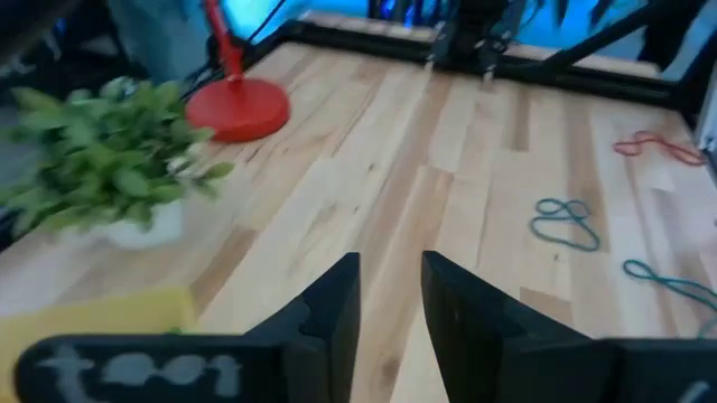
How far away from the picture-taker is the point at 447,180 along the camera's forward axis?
454mm

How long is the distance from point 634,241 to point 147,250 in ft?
1.688

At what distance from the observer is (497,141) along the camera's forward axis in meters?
0.518

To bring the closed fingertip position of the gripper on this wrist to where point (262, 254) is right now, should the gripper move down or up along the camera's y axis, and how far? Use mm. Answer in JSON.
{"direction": "down", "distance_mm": 31}

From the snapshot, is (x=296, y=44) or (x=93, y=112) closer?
(x=93, y=112)

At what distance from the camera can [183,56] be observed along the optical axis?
2.691 meters

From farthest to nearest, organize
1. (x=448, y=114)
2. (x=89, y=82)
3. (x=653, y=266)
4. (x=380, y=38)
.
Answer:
(x=89, y=82) > (x=380, y=38) > (x=448, y=114) > (x=653, y=266)

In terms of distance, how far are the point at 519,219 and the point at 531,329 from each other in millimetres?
378

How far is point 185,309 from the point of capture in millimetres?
265

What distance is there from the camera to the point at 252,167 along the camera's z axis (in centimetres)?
46.3

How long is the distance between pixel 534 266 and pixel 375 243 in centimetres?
16.2

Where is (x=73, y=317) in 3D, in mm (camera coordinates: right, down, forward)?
(-198, 78, 248)

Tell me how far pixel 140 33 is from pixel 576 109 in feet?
7.544

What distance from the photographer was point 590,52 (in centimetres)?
59.5

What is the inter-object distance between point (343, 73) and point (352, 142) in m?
0.217

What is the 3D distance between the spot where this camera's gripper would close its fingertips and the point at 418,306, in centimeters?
23.5

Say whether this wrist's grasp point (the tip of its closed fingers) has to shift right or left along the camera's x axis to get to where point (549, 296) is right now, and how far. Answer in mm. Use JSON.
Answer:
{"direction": "right", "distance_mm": 167}

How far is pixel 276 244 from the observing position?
0.374 meters

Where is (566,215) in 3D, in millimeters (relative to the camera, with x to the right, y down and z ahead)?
(237, 12, 416)

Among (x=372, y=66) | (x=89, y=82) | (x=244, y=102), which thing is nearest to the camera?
(x=244, y=102)

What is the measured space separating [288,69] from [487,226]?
0.466 m

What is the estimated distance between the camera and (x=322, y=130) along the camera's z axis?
52.6cm

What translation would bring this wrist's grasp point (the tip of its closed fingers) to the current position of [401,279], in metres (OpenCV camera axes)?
(0.029, 0.052, 0.240)

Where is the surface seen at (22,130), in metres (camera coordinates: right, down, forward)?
(-0.246, -0.055, 0.262)

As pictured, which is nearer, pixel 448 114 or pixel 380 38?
pixel 448 114

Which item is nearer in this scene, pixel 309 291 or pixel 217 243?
pixel 309 291

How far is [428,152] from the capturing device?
495 millimetres
